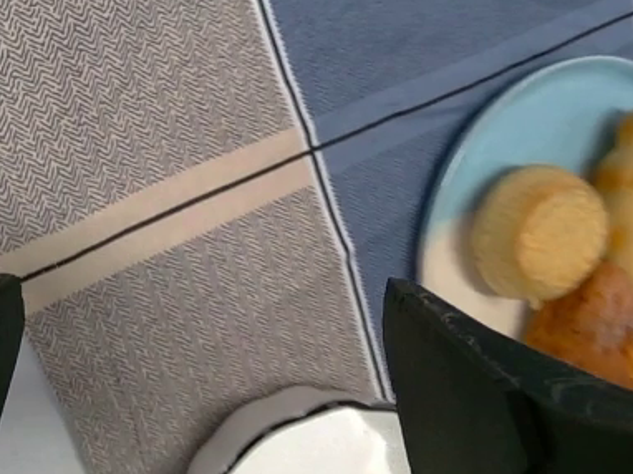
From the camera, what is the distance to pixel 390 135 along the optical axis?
0.319 meters

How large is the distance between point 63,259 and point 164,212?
4.6cm

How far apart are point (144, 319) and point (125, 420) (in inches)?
1.80

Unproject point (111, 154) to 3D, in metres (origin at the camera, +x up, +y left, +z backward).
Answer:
(0.034, 0.084, -0.258)

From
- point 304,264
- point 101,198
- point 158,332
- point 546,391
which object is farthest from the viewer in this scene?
point 304,264

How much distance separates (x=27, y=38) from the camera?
9.29 inches

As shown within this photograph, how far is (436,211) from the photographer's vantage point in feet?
1.080

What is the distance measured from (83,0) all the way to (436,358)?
0.200m

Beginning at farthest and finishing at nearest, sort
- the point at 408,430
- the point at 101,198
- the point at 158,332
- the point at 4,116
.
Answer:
the point at 158,332, the point at 101,198, the point at 4,116, the point at 408,430

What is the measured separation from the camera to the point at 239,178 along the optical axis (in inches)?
11.27

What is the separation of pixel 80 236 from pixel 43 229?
0.59 inches

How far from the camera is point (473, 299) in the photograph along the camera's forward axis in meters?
0.355

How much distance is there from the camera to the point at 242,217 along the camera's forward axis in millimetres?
290

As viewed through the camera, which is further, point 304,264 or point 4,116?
point 304,264

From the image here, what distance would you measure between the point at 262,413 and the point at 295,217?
0.292 feet

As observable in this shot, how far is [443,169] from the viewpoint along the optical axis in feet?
1.084

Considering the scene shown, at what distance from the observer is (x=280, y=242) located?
11.83 inches

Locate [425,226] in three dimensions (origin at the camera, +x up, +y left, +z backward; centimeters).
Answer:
(0.5, -5.2, -33.0)

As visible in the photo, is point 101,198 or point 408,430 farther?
point 101,198

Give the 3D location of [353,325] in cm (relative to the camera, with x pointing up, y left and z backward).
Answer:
(-4.4, -1.7, -32.9)

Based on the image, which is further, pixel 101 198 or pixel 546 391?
pixel 101 198

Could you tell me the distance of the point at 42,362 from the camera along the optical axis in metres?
0.259

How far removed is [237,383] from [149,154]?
4.50 inches
